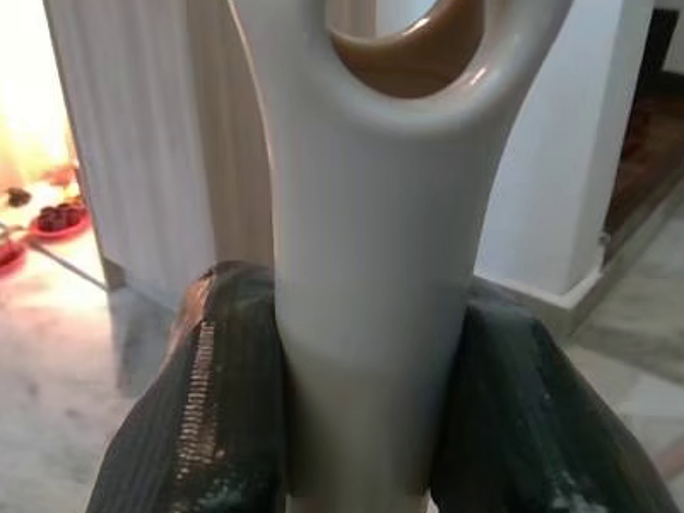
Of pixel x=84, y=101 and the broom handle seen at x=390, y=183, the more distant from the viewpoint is pixel x=84, y=101.
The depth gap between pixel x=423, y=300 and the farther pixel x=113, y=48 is 96.9 cm.
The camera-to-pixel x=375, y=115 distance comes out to 6.0 cm.
